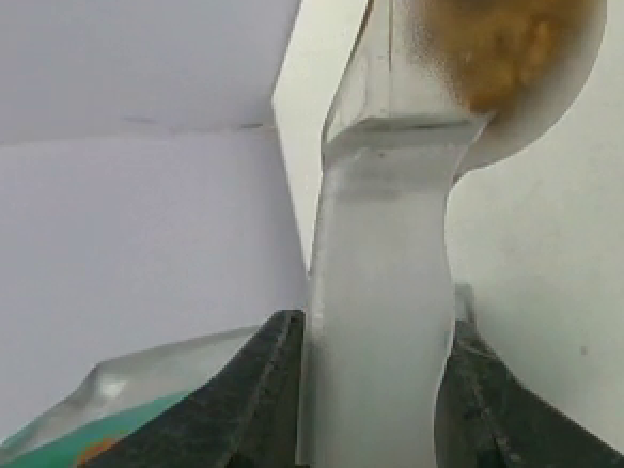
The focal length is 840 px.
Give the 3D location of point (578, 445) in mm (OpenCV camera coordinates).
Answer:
(28, 22, 85)

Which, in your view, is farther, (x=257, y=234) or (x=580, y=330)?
(x=257, y=234)

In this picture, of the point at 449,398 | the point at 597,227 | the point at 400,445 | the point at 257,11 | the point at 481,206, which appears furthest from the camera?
the point at 257,11

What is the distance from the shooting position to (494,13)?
14.0 cm

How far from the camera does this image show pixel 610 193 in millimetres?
383

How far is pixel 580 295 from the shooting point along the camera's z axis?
16.49 inches

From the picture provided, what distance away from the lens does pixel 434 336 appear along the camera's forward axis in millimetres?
136

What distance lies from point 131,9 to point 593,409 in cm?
64.9

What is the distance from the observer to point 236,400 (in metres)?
0.101

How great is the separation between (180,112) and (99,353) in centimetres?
31.3

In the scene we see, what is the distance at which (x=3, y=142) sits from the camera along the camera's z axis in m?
1.055

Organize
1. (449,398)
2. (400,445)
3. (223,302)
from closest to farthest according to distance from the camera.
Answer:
(449,398)
(400,445)
(223,302)

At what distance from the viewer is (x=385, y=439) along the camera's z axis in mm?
134

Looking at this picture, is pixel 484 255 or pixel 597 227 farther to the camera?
pixel 484 255

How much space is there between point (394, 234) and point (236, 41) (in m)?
0.850

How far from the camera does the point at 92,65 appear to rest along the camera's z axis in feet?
3.126

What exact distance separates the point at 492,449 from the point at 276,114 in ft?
3.254

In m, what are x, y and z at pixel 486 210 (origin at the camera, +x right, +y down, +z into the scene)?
(0.108, -0.014, 0.511)

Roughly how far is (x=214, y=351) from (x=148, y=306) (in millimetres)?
550

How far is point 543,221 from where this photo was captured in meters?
0.445

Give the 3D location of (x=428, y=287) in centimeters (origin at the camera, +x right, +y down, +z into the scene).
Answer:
(1.9, 0.9, 13.8)

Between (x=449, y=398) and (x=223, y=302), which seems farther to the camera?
(x=223, y=302)

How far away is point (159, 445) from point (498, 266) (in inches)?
17.10
